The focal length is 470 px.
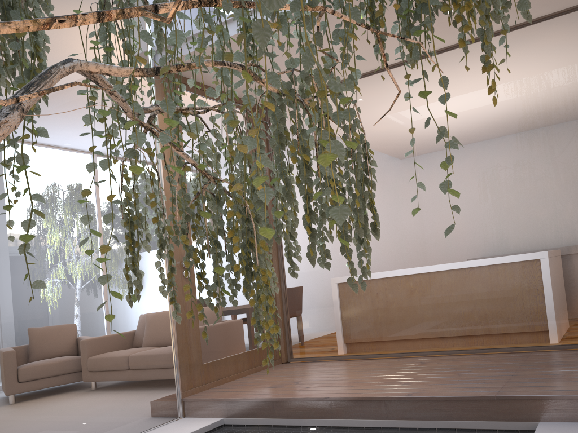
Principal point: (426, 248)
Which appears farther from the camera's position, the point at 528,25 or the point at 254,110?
the point at 254,110

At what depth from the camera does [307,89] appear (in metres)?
1.39

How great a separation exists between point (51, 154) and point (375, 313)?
2485mm

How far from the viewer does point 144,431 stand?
315 cm

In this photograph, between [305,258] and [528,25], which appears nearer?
[528,25]

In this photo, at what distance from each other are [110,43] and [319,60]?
263 cm

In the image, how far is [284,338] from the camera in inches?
175

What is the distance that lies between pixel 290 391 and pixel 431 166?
2.00m

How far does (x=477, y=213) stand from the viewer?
3726mm

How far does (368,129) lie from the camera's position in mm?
4107

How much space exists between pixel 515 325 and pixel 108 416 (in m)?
2.77

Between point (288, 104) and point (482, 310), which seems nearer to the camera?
point (288, 104)

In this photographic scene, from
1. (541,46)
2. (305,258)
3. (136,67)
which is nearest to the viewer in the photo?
(136,67)

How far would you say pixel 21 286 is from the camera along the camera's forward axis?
2604mm

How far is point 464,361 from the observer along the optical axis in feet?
11.4

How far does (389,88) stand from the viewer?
402 cm

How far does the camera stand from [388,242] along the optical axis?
4036 millimetres

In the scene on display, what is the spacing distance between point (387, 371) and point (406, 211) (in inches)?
51.9

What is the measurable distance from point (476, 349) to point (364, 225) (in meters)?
2.73

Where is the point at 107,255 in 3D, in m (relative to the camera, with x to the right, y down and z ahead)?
(-2.03, 0.05, 3.06)

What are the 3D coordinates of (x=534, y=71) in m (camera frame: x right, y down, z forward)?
(0.81, -1.32, 3.55)

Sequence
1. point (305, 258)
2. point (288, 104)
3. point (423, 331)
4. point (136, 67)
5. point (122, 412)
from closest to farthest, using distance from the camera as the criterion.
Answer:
1. point (136, 67)
2. point (288, 104)
3. point (122, 412)
4. point (423, 331)
5. point (305, 258)

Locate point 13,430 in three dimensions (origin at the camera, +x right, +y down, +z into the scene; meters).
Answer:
(-2.14, 0.96, 2.50)
